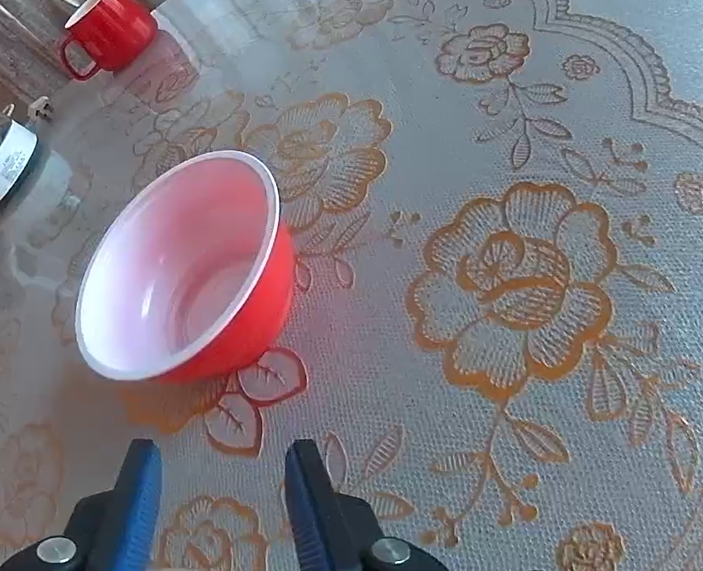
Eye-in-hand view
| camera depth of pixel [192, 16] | 19.4 inches |
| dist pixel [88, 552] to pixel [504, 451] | 5.3 inches |
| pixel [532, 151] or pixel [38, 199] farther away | pixel [38, 199] |
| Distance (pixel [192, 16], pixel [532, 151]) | 17.5 inches |
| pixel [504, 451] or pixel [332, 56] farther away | pixel [332, 56] |
